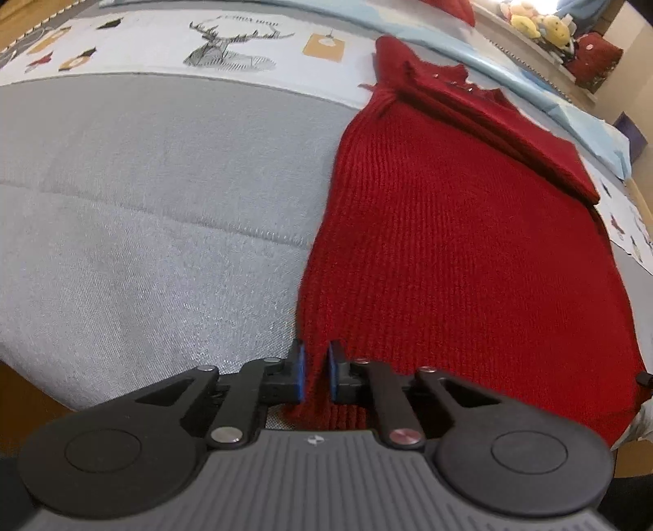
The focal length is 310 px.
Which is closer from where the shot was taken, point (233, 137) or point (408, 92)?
point (233, 137)

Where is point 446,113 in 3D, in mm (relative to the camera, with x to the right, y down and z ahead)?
(156, -195, 309)

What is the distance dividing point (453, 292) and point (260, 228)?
142mm

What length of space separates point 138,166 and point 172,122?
63mm

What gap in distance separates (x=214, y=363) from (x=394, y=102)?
0.313 meters

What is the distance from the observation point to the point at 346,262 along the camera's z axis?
18.9cm

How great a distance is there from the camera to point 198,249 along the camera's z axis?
7.43 inches

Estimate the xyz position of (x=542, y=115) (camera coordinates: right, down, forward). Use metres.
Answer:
(0.601, -0.425, 0.567)

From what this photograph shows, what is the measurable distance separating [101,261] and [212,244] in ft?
0.265

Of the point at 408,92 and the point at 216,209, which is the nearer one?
the point at 216,209

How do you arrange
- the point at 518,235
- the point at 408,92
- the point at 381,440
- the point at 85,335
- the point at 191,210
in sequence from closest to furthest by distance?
the point at 381,440, the point at 85,335, the point at 191,210, the point at 518,235, the point at 408,92

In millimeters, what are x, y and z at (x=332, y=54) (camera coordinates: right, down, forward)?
(22, -335, 376)

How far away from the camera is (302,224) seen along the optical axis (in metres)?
0.216

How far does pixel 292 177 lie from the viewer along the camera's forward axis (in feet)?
0.775

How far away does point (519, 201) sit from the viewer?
0.266m

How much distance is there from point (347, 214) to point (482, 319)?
0.122 meters

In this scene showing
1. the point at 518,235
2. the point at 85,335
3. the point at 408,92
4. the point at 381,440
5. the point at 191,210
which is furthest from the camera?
the point at 408,92

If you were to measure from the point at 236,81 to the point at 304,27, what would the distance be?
0.887 ft

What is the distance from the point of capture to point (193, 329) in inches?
6.51

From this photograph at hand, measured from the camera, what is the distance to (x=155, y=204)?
19.7 cm

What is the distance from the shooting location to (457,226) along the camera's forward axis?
218 mm

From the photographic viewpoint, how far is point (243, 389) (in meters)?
0.083

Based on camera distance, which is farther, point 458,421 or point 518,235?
point 518,235
